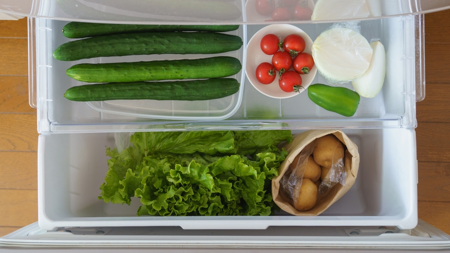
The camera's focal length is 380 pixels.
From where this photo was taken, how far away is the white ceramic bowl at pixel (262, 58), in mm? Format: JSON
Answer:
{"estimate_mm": 477}
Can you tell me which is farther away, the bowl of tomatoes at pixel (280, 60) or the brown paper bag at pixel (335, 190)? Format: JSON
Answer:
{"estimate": "brown paper bag"}
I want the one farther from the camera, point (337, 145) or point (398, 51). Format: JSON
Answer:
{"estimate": "point (337, 145)"}
